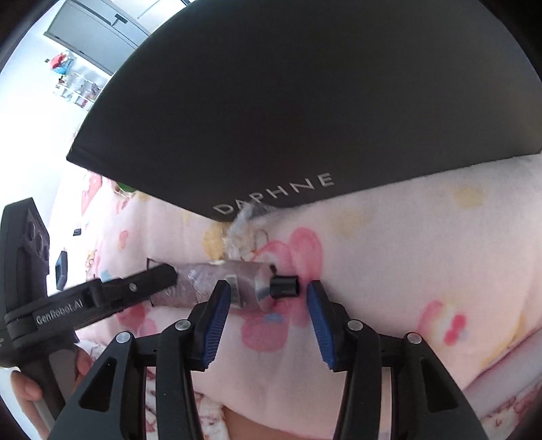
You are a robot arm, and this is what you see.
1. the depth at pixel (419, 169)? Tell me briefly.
The camera sees pixel (419, 169) at a depth of 0.094 m.
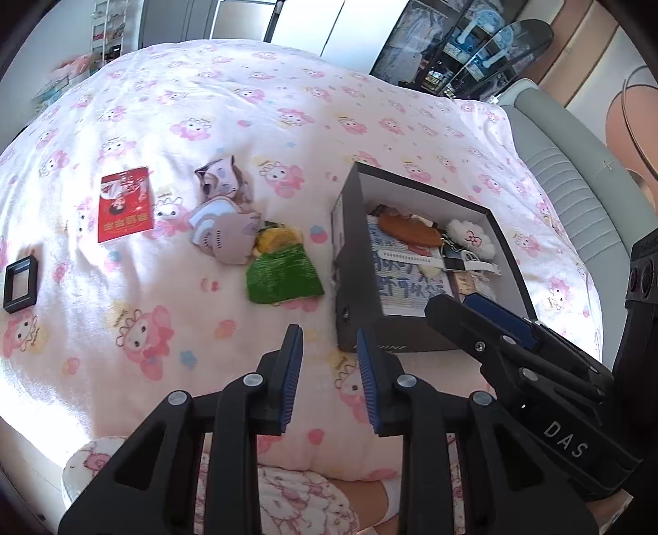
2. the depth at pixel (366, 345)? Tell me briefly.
The camera sees pixel (366, 345) at a depth of 0.101 m.
